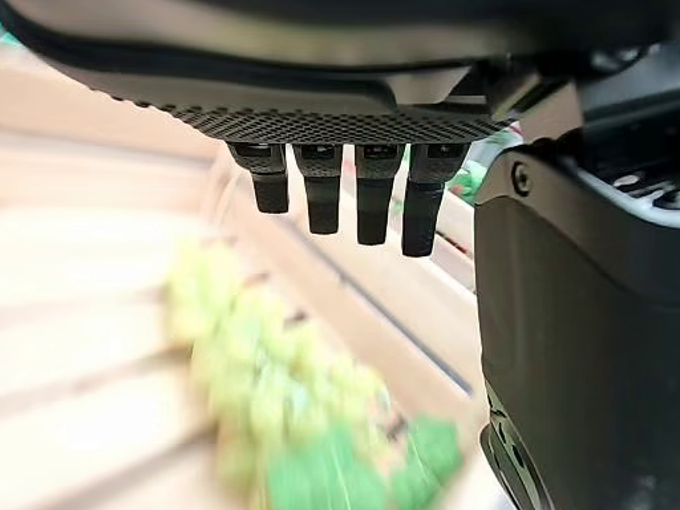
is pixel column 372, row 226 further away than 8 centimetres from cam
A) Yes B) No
A
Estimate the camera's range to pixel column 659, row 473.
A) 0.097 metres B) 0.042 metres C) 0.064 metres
C
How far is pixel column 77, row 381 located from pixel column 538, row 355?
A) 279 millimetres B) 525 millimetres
A
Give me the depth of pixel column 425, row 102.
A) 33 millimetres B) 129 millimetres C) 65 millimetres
C
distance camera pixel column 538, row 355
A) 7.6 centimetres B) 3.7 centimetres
A
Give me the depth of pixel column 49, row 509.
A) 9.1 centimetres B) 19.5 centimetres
B
